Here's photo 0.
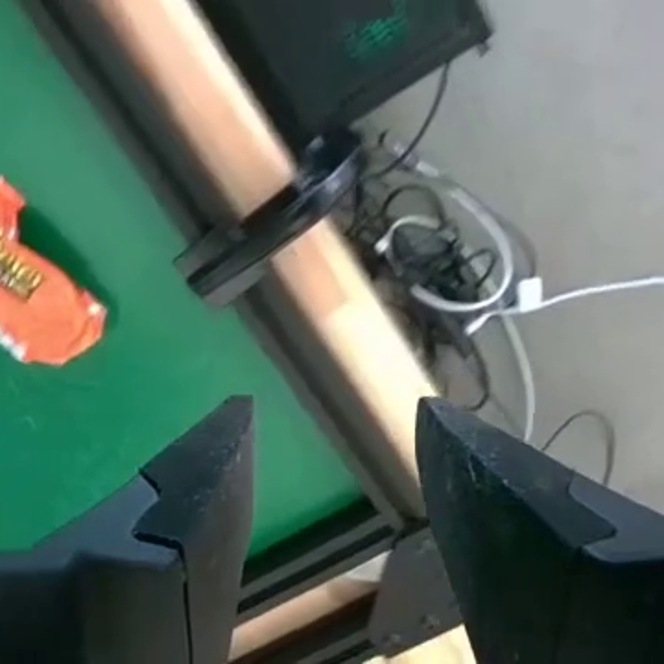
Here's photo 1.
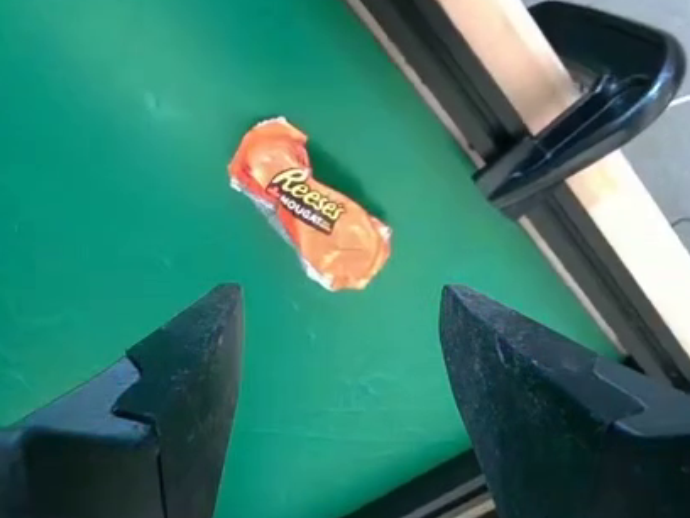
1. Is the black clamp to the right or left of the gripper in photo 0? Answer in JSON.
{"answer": "left"}
